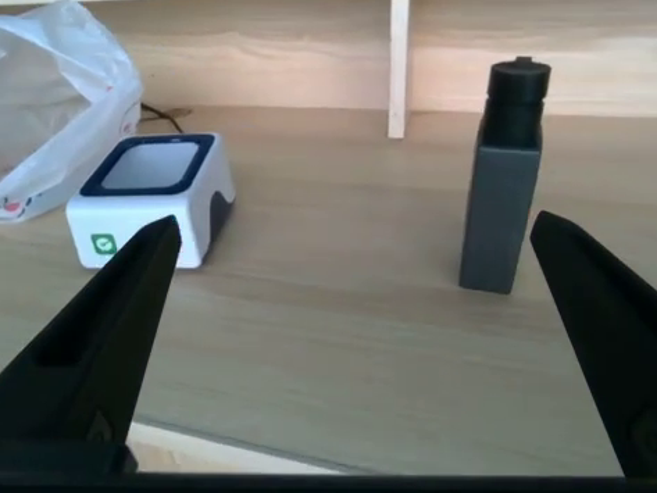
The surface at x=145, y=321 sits 9.4 cm from the camera.
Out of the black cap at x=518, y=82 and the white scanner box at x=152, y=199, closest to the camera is the black cap.
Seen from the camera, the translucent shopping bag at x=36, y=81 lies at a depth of 57.0 cm.
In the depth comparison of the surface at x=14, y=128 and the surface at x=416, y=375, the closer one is the surface at x=416, y=375.
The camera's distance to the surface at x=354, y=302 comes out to 30.7 cm.
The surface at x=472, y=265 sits 29.4 cm from the camera.
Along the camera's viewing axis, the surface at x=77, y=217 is 32.5 cm out.
